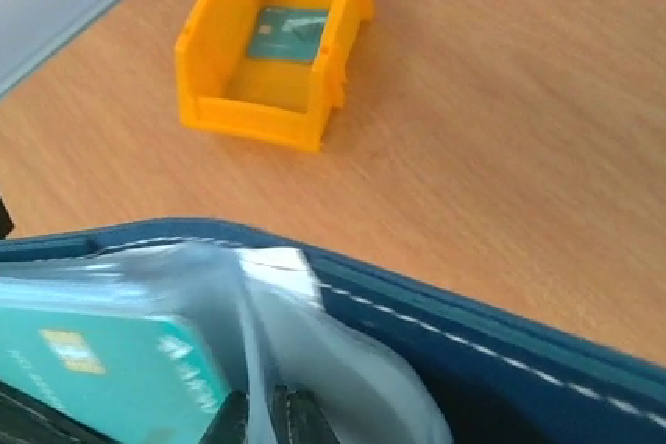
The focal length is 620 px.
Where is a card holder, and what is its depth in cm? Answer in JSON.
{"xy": [552, 412], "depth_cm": 7.2}
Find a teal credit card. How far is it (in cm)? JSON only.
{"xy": [67, 357], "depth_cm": 10.3}
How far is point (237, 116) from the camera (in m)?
0.48
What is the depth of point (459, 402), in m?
0.08
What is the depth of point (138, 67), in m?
0.57
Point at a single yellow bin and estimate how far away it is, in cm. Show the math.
Position in the image: (201, 67)
Edge pixels: (194, 7), (356, 39)
Span in pixels = sqrt((356 - 194)^2 + (39 - 7)^2) = 165 px
Actual span: about 13.3 cm
Distance from the camera = focal length * actual span / span in pixels = 620 * 13.3 / 165 = 50.0 cm
